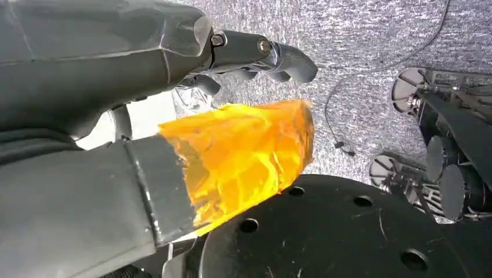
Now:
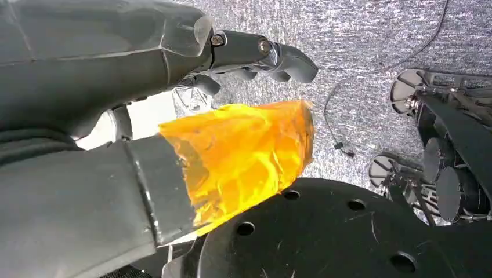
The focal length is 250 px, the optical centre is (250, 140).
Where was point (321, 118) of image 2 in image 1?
[322, 117]
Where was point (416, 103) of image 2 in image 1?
[418, 101]
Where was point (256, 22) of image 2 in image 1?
[257, 21]
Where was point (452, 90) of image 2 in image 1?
[454, 88]
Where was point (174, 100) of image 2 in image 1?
[174, 99]
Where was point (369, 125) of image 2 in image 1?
[369, 124]
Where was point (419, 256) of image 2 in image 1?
[430, 253]
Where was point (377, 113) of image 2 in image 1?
[378, 112]
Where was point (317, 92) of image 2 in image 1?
[318, 91]
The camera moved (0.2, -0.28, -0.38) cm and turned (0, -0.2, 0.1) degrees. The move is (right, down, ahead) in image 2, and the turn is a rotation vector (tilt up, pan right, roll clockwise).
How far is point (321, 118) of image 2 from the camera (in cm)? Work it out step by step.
In image 1: (322, 117)
Lens distortion: small
With the camera's turn undone = (322, 117) rotated by (0, 0.2, -0.1) degrees = (323, 117)
Disparity in x = 323 − 321 = 2 px, too small to triangulate
Depth by eye ≈ 64.4 cm
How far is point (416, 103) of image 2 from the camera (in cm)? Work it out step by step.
In image 1: (418, 101)
Lens distortion: small
With the camera's turn undone = (418, 101) rotated by (0, 0.2, -0.1) degrees = (419, 101)
Disparity in x = 419 − 416 = 3 px, too small to triangulate
Depth by eye ≈ 42.3 cm
